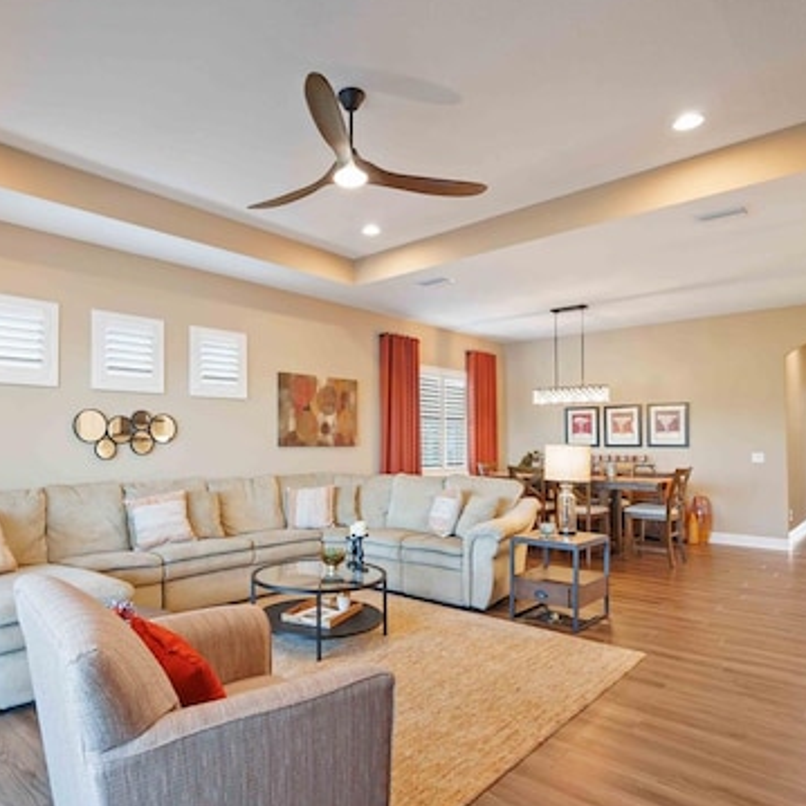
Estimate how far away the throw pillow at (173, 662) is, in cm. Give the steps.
Opposite edges: (128, 607), (196, 705)
True size: about 32.5 cm
Apparent size = sqrt((196 - 128)^2 + (705 - 607)^2) = 119 px
Focal length: about 610 px
Distance = focal length * true size / apparent size = 610 * 32.5 / 119 = 166.6 cm
